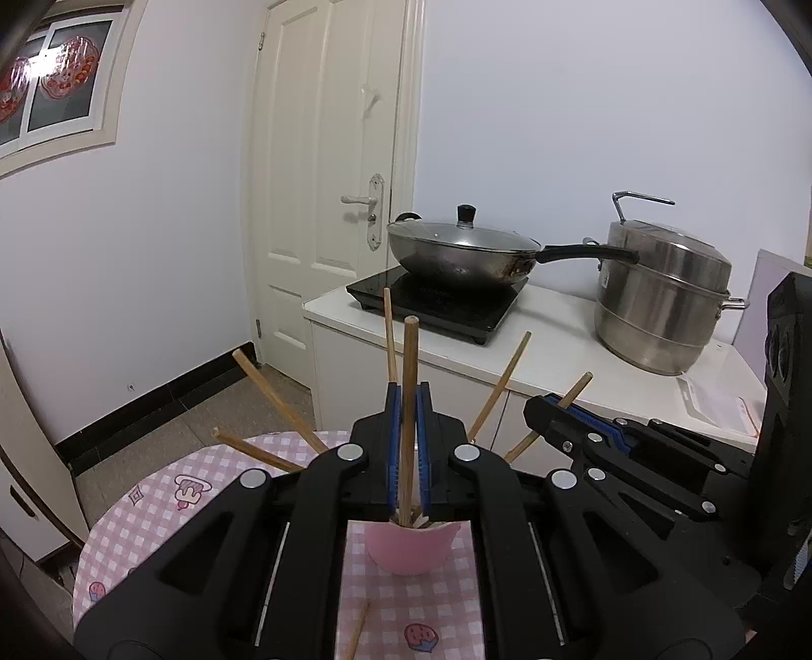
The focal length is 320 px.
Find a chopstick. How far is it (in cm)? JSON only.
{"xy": [409, 366], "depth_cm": 11.7}
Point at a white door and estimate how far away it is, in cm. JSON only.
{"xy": [325, 168], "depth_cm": 104.6}
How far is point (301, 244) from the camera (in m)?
1.229
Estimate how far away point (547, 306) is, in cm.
67.5
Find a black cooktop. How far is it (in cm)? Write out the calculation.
Location: (437, 300)
Edges: (347, 292), (506, 316)
Apparent size = √((506 - 347)² + (316 - 292)²) = 161 px
Physical size ≈ 28.2 cm
Depth = focal length × physical size / apparent size = 320 × 28.2 / 161 = 56.0 cm
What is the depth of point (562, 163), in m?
0.679
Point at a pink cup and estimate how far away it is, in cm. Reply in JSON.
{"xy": [412, 551], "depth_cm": 18.3}
